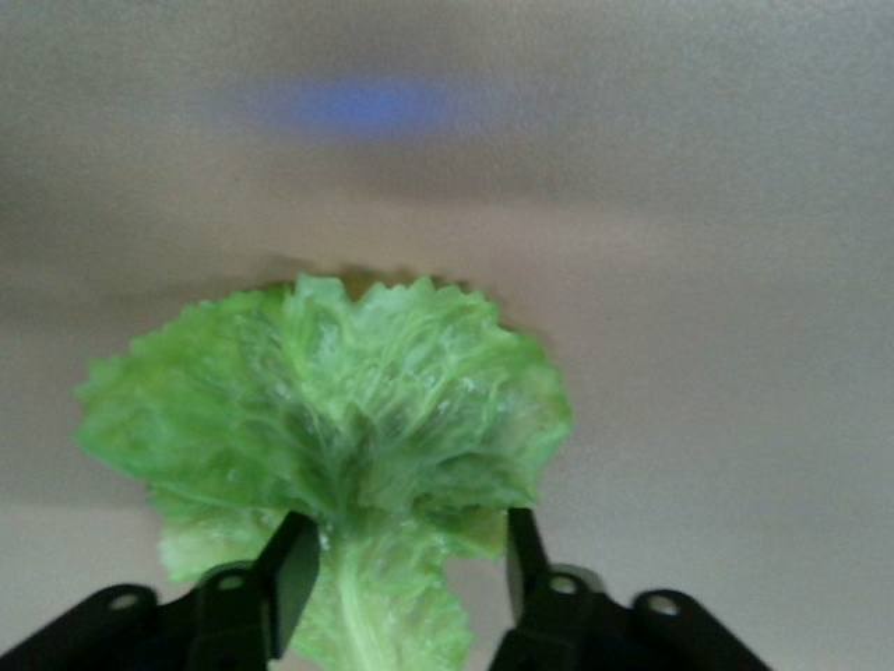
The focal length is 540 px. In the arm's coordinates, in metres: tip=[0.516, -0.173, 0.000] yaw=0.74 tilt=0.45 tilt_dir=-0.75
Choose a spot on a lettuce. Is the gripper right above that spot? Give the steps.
Lettuce: pixel (389, 415)
Spot straight below the gripper: (414, 534)
Gap right in the image ≈ -0.004 m
Gap up in the image ≈ 0.058 m
Image right, in the arm's axes = (cos(yaw), sin(yaw)) = (cos(0.74), sin(0.74)) = (0.738, 0.674)
Image up, in the arm's axes = (-sin(yaw), cos(yaw)) = (-0.674, 0.738)
Move = gap right × image right + gap up × image up = -0.004 × (0.738, 0.674) + 0.058 × (-0.674, 0.738) = (-0.042, 0.040) m
New position = tip + move = (0.516, -0.173) + (-0.042, 0.040) = (0.474, -0.133) m
Distance to move = √((-0.042)² + 0.040²) = 0.058 m
Lined up (within 0.02 m)? 0.058 ≥ 0.02, so no
